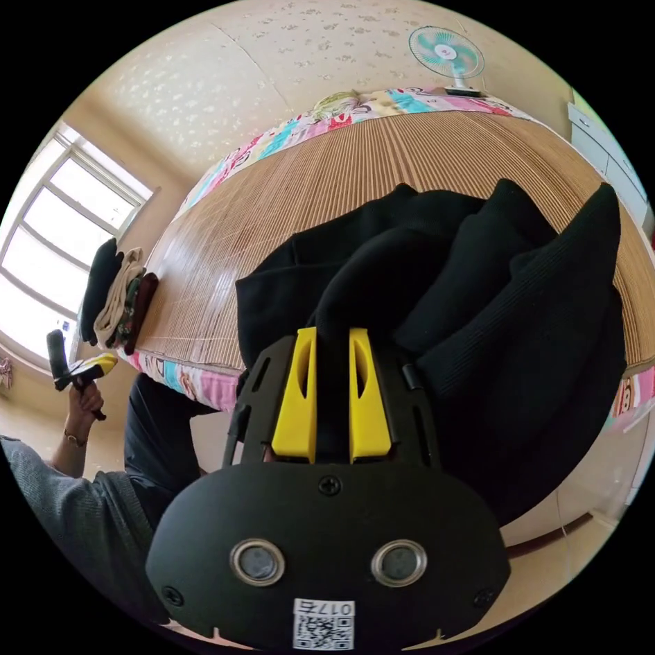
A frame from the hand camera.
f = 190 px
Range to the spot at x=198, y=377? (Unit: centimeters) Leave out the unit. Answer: 25.1
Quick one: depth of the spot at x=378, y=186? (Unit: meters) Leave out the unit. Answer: 0.243
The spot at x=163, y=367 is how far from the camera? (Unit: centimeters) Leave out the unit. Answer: 32.0
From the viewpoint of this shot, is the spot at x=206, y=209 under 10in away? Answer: no
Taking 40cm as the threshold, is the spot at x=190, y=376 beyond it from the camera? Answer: no
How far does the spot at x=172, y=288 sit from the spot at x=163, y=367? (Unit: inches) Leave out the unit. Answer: 9.1
